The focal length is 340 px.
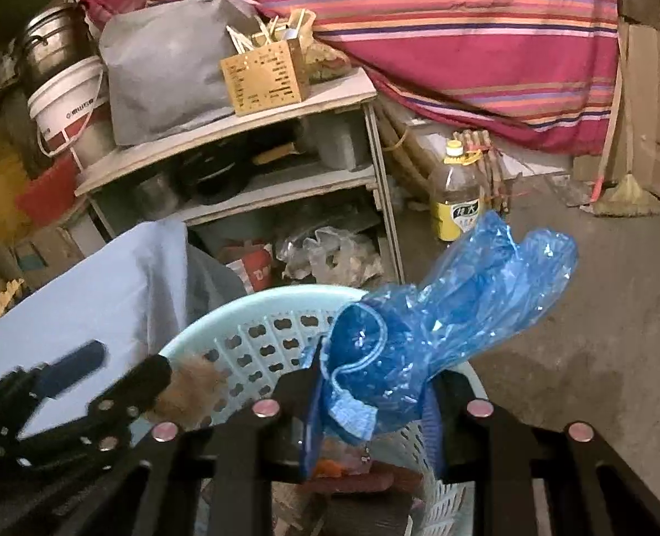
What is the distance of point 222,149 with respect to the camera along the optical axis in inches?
31.06

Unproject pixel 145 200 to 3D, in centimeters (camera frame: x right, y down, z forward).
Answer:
(-51.6, -17.7, 82.9)

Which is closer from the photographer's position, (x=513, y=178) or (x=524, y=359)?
(x=524, y=359)

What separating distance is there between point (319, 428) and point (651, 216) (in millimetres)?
1423

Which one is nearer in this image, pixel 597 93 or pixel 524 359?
pixel 524 359

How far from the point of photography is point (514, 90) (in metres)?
0.853

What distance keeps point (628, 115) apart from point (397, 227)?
101.2 centimetres

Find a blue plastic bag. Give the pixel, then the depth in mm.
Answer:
(447,307), 111 mm

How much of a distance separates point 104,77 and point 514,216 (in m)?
1.451

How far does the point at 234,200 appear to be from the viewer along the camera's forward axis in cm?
80.3

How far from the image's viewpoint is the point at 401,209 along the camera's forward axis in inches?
44.53

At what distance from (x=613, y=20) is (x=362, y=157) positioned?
3.663ft

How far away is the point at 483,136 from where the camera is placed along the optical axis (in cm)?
97.8

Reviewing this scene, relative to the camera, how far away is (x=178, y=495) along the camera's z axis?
56 mm

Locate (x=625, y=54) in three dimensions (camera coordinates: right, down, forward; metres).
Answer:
(1.058, -0.792, 0.694)

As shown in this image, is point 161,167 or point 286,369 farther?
point 161,167

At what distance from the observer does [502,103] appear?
88.7 cm

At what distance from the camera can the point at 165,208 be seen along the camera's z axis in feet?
2.781
